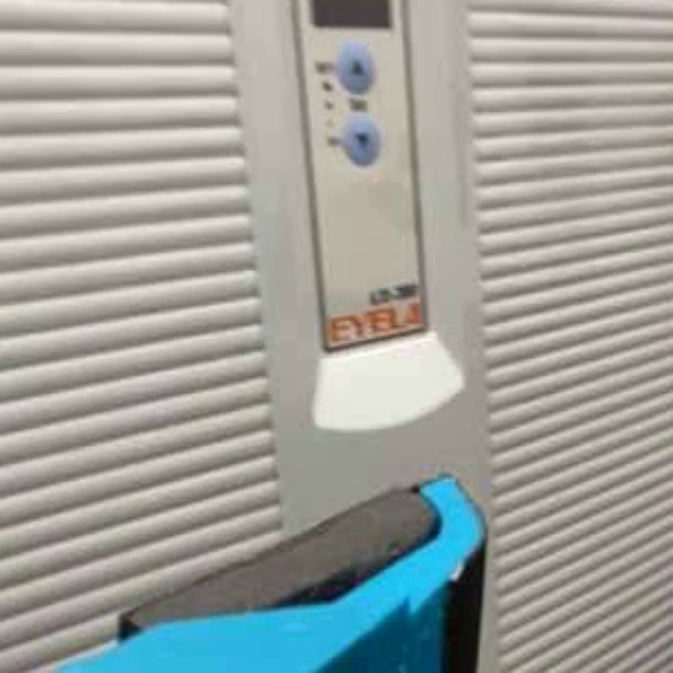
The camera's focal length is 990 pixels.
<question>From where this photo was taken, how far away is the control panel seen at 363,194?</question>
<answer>Around 0.264 m</answer>
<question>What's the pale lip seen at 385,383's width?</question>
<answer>Around 0.024 m</answer>
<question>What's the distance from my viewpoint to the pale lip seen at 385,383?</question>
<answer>Around 0.275 m</answer>
